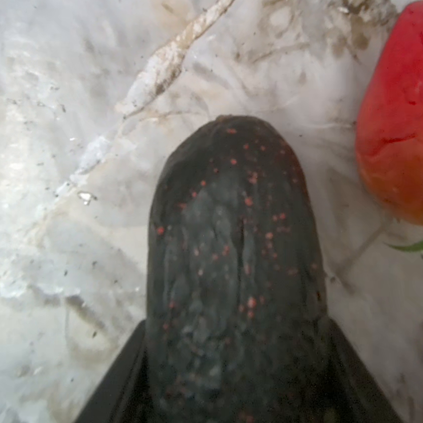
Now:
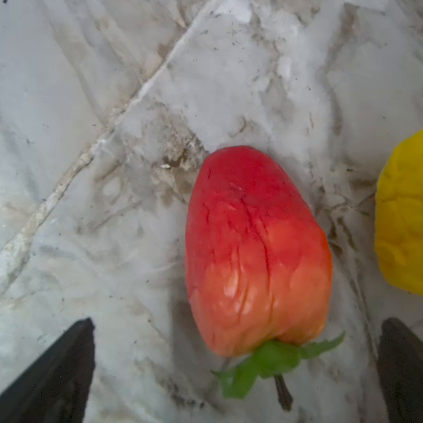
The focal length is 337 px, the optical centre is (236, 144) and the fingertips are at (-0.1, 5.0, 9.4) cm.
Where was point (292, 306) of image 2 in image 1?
out of view
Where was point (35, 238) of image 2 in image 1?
[189, 52]
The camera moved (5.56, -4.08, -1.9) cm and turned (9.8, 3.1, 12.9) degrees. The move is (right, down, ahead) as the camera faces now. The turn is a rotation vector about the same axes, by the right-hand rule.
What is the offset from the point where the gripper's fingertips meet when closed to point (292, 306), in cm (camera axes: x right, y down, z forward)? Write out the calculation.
Same point in image 1: out of view, so can't triangulate
Depth ~ 10.8 cm
Right of the camera ~ 1.8 cm
Down from the camera ~ 4.9 cm
From the fingertips = (right, down, depth) - fingertips = (1.8, 4.9, 10.8) - (-0.1, 5.0, 9.4) = (1.9, -0.1, 1.4) cm
Would the fingertips close on that exact spot? maybe
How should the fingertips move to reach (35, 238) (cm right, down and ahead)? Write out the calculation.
Same point in image 1: (189, 52)
Lens distortion: small
Corrected for the turn = (189, 52) rotated by (-9.8, -3.1, -12.9) degrees = (159, 125)
Disparity in x = 159 - 35 = 124 px
Pixels from centre = 159 - 236 = -77 px
Depth = (focal length * move right - pixels from centre * move ahead) / disparity = (337 * 5.56 - (-77) * (-1.9)) / 124 = (1873.72 - 146.3) / 124 = 1727.42 / 124 = 13.9 cm
Right of the camera ~ -8.3 cm
Down from the camera ~ 3.6 cm
From the fingertips = (right, down, depth) - fingertips = (-8.3, 3.6, 13.9) - (-0.1, 5.0, 9.4) = (-8.2, -1.4, 4.5) cm
Would the fingertips close on that exact spot? no
